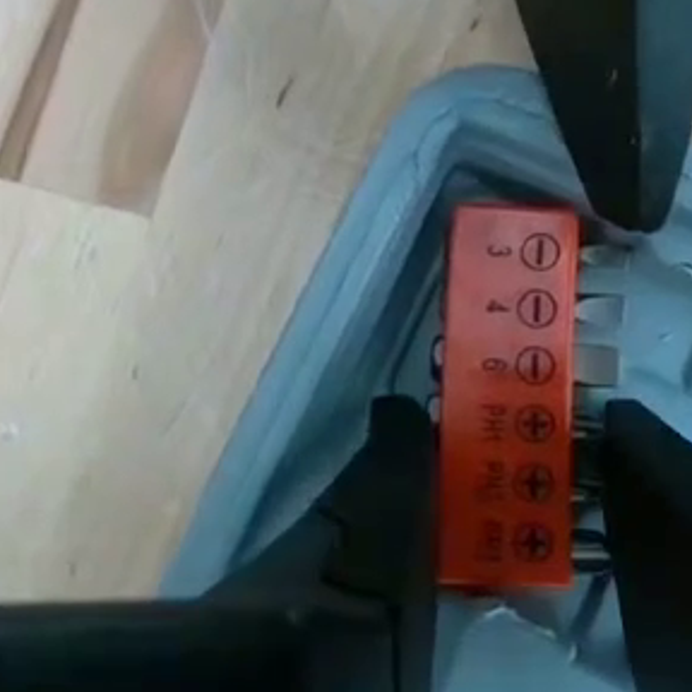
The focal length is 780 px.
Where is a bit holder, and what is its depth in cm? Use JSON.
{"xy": [512, 395], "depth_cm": 10.4}
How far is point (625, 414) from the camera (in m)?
0.10
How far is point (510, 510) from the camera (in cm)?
10.1
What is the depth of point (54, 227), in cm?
11.6
